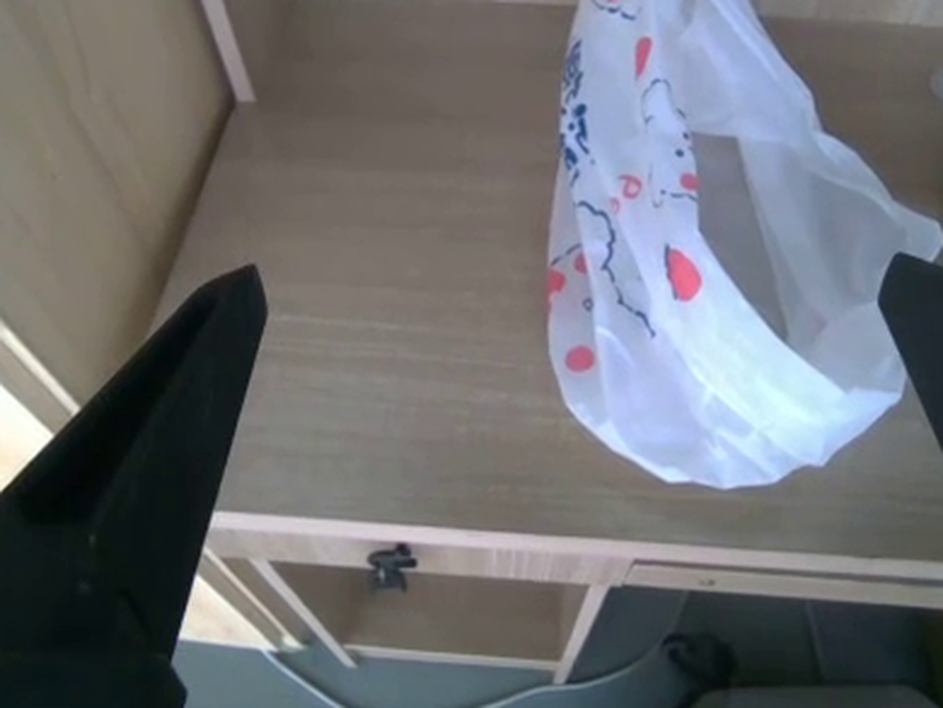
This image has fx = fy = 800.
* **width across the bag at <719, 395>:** 10.6 in
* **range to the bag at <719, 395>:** 15.8 in
